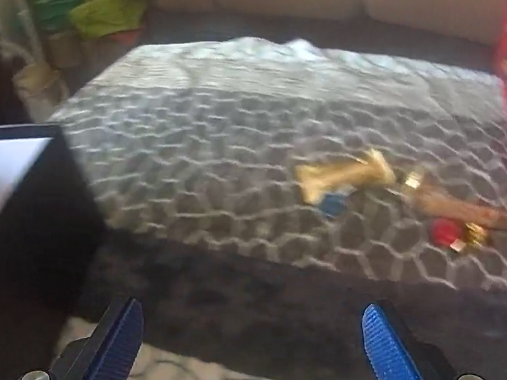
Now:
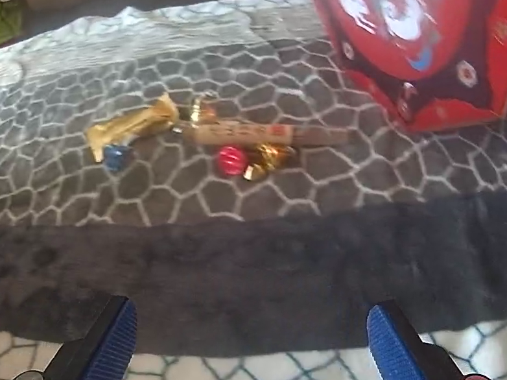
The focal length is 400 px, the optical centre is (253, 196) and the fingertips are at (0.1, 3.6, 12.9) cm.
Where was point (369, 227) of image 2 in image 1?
out of view
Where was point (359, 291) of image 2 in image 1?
out of view
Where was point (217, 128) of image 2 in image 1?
[438, 200]
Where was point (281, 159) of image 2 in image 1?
[484, 238]
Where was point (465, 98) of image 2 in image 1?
out of view
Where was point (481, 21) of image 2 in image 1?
out of view
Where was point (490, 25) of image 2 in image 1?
out of view
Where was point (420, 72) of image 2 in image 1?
out of view
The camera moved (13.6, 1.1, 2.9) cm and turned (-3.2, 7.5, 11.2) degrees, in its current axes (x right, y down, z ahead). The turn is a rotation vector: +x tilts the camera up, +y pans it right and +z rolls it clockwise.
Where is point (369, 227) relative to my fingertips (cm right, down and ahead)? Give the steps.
Same point in image 1: out of view, so can't triangulate
Estimated depth ≈ 25.0 cm
Right of the camera ≈ 7.5 cm
Down from the camera ≈ 2.0 cm
Offset = (right, down, depth) - fingertips = (7.5, 2.0, 25.0) - (0.1, 3.6, 12.9) = (7.4, -1.6, 12.1) cm
Would the fingertips close on that exact spot? no
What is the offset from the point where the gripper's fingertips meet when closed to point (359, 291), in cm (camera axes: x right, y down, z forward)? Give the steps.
Same point in image 1: out of view, so can't triangulate
Estimated depth ≈ 22.3 cm
Right of the camera ≈ 6.2 cm
Down from the camera ≈ 5.5 cm
Offset = (right, down, depth) - fingertips = (6.2, 5.5, 22.3) - (0.1, 3.6, 12.9) = (6.1, 1.9, 9.4) cm
Would the fingertips close on that exact spot? no
